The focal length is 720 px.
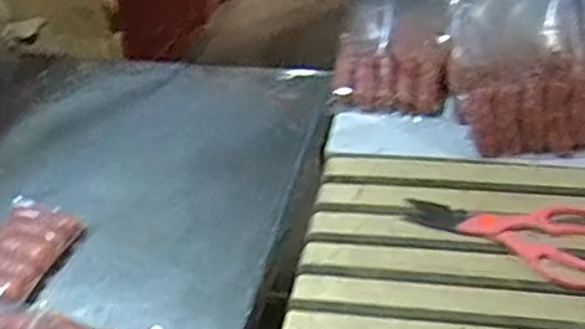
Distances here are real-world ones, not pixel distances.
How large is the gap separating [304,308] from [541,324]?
20.9 centimetres

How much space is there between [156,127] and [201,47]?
1271 millimetres

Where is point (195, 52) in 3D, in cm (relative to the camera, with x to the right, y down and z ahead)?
(-28.9, -33.2, 216.3)

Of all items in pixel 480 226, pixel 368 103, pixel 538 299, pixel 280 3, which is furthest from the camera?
pixel 280 3

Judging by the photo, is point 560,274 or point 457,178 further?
point 457,178

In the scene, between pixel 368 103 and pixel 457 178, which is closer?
pixel 457 178

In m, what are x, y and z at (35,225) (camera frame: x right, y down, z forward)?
(-0.287, 0.068, 0.817)

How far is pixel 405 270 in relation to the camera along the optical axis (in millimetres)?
678

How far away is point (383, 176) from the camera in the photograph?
0.781 metres

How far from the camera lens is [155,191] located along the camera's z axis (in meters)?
0.891

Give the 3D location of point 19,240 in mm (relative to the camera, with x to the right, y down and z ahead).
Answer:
(-298, 83, 799)

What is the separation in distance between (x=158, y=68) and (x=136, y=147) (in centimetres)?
19.5

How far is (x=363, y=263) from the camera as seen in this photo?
0.688 metres

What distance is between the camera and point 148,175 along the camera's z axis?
0.916m

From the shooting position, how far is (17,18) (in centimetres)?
170.8

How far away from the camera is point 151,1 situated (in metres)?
2.043

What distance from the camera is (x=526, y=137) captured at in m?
0.779

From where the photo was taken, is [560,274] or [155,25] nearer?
[560,274]

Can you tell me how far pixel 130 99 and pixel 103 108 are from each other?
4.0 centimetres

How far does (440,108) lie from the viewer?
33.77 inches

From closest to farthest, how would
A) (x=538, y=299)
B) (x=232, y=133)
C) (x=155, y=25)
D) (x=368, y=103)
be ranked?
(x=538, y=299) → (x=368, y=103) → (x=232, y=133) → (x=155, y=25)

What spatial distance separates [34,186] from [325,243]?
1.350 ft

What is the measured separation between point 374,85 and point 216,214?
9.65 inches
